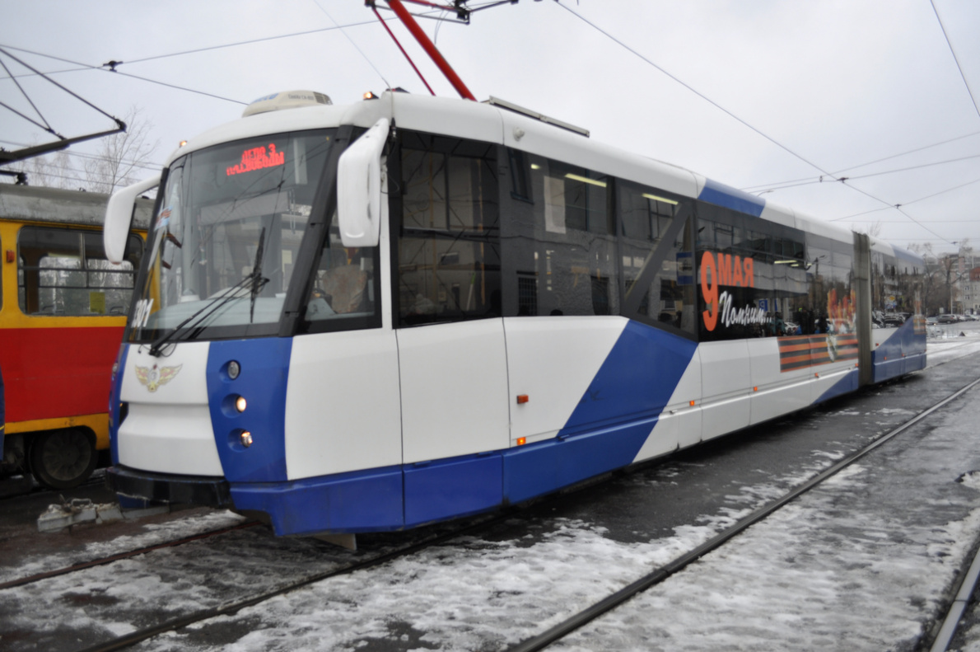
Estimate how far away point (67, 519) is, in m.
4.570
